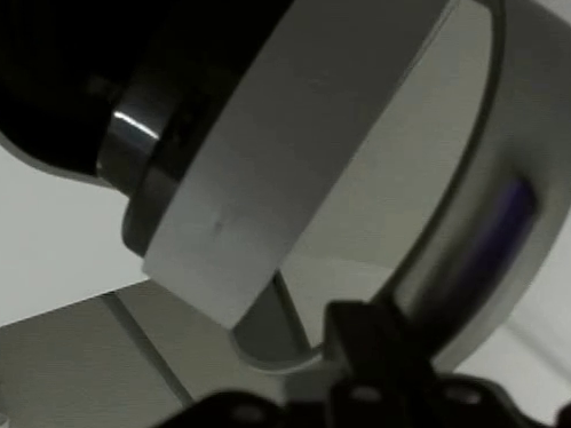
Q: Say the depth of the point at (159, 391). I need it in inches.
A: 47.9 inches or so.
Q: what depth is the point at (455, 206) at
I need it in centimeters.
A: The camera is 16.6 centimeters from the point at (455, 206).
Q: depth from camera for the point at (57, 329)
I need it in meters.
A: Looks like 1.222 meters.
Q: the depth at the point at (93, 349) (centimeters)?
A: It's roughly 122.3 centimeters from the lens.
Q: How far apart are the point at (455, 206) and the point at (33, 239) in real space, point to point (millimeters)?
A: The distance is about 538 millimeters.
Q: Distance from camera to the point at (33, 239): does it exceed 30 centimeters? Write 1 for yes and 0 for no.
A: 1
